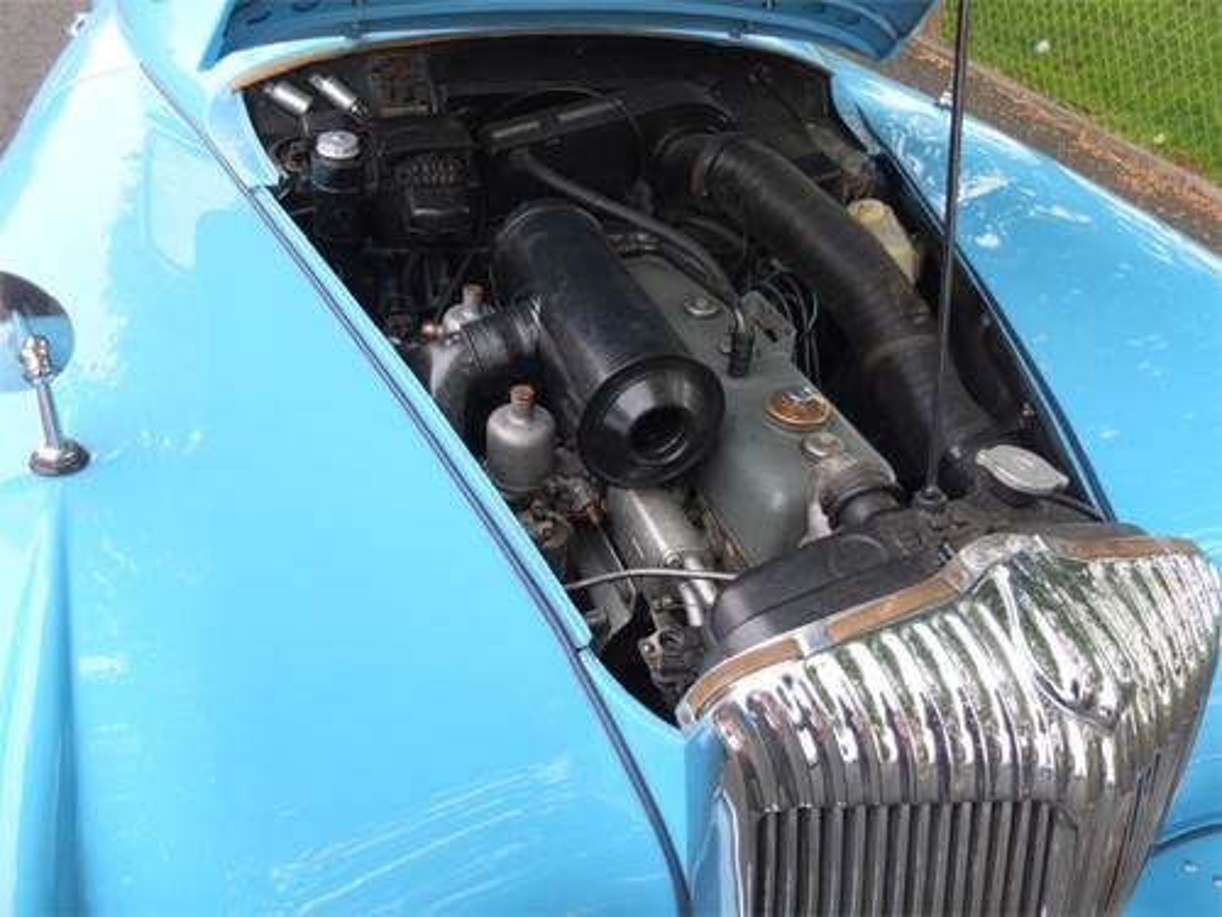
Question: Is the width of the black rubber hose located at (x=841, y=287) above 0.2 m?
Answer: no

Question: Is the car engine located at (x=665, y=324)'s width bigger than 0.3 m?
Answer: yes

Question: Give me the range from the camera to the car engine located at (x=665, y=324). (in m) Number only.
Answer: 2.13

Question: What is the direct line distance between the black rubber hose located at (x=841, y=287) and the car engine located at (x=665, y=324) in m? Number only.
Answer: 0.31

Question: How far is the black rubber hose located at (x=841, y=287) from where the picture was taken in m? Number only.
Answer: 2.33

